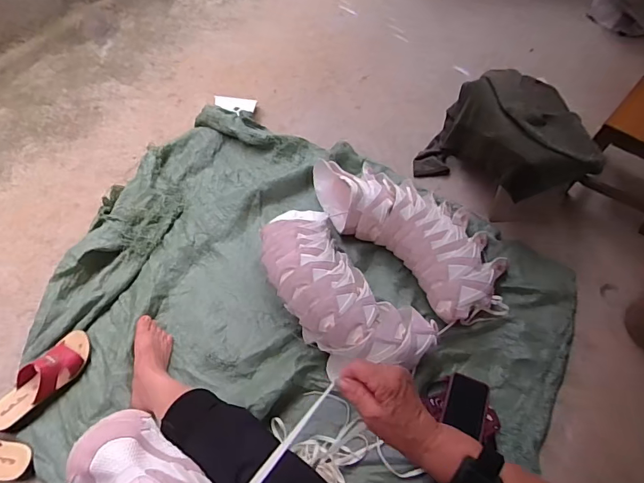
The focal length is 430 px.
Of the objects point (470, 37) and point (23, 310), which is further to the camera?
point (470, 37)

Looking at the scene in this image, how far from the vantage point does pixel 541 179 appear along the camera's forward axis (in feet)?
3.494

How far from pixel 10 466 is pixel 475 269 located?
102.5cm

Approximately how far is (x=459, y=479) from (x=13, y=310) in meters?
1.083

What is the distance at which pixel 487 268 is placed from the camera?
1.011 metres

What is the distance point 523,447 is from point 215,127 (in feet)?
3.833

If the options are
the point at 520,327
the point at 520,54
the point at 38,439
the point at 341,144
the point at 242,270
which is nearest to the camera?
the point at 38,439

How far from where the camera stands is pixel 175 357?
3.119ft

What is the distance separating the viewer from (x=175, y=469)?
0.497 m

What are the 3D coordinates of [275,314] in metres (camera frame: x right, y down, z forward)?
(-0.112, 0.175, 1.024)

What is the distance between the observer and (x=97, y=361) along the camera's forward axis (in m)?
0.946

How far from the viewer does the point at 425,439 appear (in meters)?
0.407

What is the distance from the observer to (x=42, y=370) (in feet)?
2.836

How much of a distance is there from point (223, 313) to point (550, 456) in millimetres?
807

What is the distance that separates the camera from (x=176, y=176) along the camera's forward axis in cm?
126.5

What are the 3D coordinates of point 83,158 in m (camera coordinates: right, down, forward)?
(-0.763, -0.266, 1.347)

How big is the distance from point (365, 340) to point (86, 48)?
5.587 feet

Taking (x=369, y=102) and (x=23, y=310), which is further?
(x=369, y=102)

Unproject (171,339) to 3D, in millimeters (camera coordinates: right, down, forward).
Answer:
(-345, 225, 967)

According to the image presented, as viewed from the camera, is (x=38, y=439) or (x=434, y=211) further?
(x=434, y=211)

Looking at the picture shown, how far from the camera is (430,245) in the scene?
39.94 inches

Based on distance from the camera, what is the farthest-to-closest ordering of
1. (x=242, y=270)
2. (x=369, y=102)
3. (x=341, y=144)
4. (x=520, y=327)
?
(x=369, y=102) → (x=341, y=144) → (x=242, y=270) → (x=520, y=327)

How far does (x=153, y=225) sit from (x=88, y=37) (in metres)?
1.181
